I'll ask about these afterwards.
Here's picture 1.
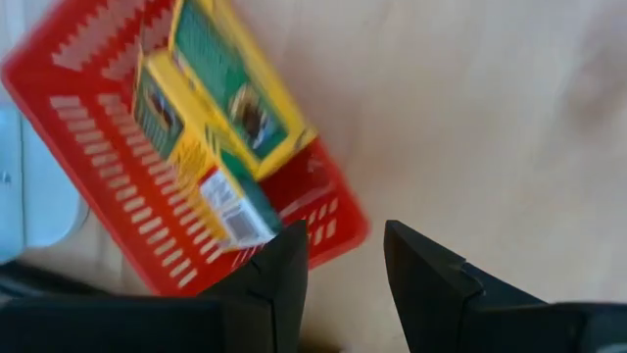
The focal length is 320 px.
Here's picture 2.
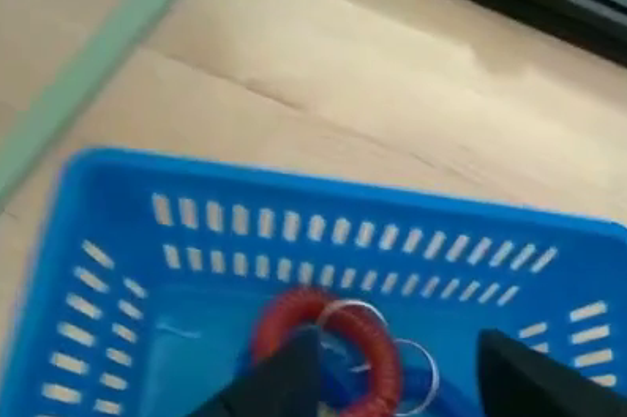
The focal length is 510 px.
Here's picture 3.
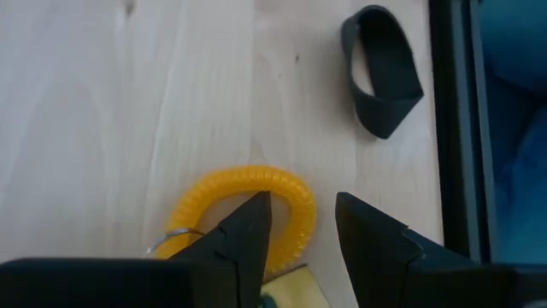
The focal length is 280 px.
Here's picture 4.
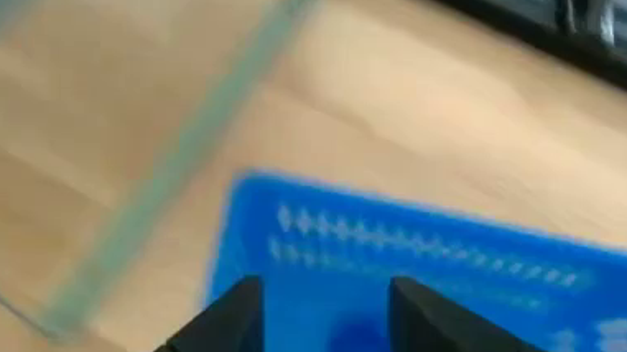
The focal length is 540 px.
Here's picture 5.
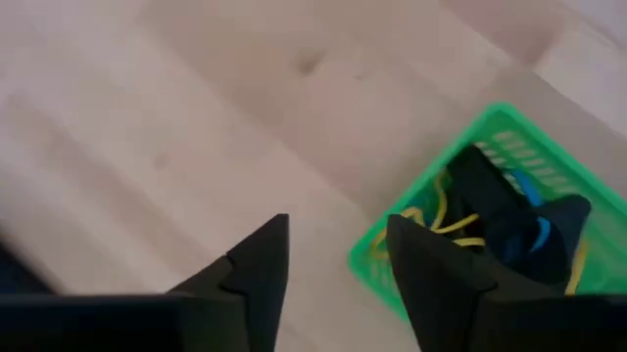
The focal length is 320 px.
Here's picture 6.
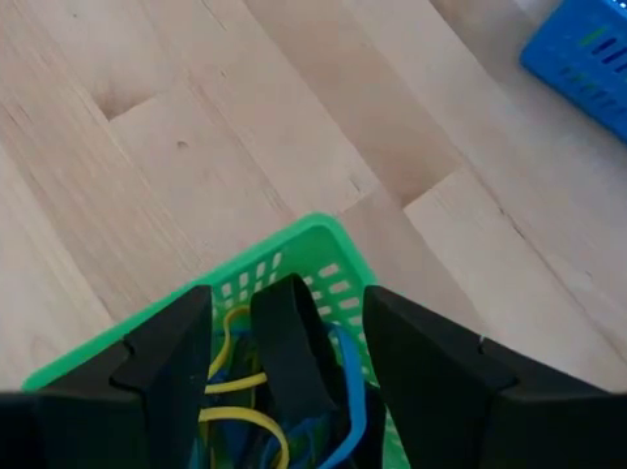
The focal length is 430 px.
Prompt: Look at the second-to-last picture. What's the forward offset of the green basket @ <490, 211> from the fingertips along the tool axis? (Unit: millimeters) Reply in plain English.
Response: The remaining forward travel before the fingers are even with the green basket @ <490, 211> is 59 mm.

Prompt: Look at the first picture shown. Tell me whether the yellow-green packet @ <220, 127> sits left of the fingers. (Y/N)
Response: Y

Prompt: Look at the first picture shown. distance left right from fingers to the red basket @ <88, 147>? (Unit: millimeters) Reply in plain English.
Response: Measured left/right from the fingertips, the red basket @ <88, 147> sits 128 mm to the left.

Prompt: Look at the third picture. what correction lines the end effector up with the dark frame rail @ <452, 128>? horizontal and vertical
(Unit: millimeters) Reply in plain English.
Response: Depth aside, aligning with the dark frame rail @ <452, 128> needs a move of 67 mm to the right and 26 mm up.

